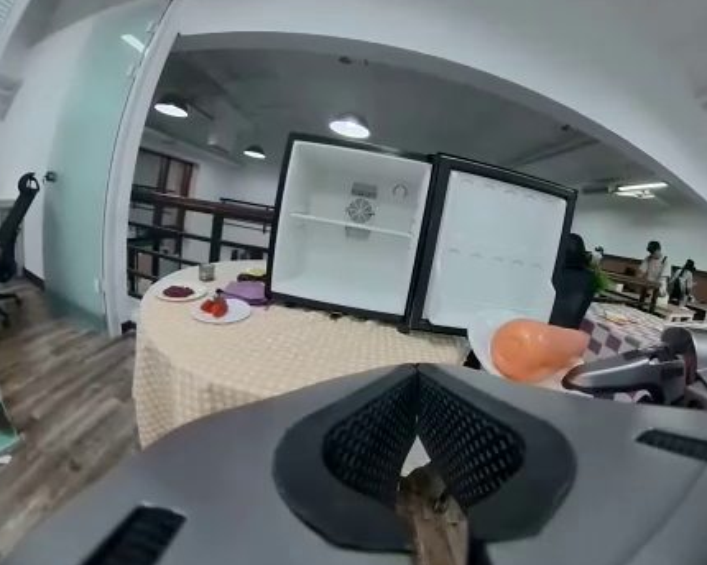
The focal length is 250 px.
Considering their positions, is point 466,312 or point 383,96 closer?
point 466,312

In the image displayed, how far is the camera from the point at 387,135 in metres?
3.964

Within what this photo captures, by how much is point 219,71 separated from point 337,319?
4.339 meters

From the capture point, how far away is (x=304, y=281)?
78.6cm

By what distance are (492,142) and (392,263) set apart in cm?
397.0

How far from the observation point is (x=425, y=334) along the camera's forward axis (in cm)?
63.6

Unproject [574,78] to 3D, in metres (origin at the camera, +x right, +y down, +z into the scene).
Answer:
(1.452, -1.405, 0.898)

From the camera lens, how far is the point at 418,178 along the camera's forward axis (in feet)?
2.006

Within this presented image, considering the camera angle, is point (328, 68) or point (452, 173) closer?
point (452, 173)

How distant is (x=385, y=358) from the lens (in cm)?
51.4

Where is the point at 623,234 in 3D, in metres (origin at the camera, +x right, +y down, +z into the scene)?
(5.606, -0.826, 3.198)

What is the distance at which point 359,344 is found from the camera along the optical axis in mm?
561

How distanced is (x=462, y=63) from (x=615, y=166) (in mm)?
4252

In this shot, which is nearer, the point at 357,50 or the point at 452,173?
the point at 452,173

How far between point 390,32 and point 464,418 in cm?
179.1

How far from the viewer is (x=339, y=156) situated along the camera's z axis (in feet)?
2.032

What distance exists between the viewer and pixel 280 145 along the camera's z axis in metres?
4.819

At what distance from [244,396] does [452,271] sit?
0.479 metres

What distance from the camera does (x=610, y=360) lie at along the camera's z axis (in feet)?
0.454

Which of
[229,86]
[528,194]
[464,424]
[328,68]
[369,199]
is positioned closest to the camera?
[464,424]

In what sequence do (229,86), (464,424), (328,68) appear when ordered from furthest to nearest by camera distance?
(229,86) → (328,68) → (464,424)

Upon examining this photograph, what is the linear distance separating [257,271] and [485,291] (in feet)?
2.580

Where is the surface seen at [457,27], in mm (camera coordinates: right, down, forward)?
(545, -1576, 950)
